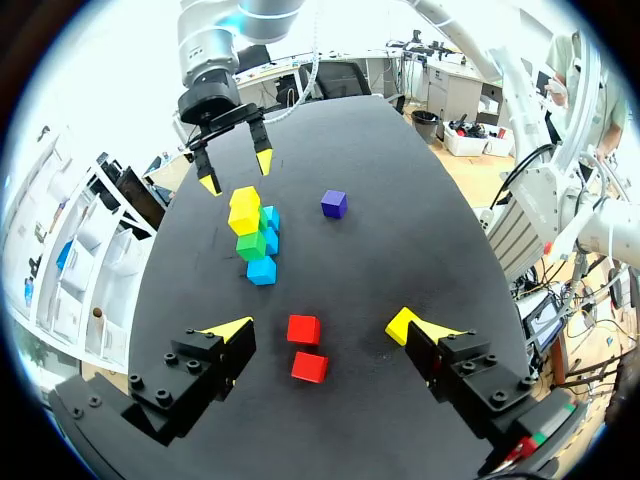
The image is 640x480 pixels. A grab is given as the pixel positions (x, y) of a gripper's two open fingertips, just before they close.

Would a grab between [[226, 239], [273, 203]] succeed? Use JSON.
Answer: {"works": true}

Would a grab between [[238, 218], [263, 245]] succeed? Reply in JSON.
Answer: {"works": false, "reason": "finger_hits_object"}

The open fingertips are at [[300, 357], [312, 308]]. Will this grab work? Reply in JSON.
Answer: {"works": false, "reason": "blocked"}

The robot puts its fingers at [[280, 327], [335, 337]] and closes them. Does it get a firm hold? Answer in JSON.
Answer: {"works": true}

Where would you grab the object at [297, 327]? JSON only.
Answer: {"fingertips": [[286, 329], [328, 334]]}

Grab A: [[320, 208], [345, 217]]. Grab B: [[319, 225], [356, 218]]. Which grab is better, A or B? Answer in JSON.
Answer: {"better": "A", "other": "slips"}

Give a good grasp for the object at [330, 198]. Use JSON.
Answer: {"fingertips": [[317, 209], [352, 204]]}

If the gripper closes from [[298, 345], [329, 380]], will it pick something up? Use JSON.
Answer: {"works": false, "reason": "blocked"}

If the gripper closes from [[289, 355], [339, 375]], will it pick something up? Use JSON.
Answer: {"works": true}

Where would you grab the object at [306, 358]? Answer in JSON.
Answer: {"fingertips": [[290, 362], [336, 371]]}

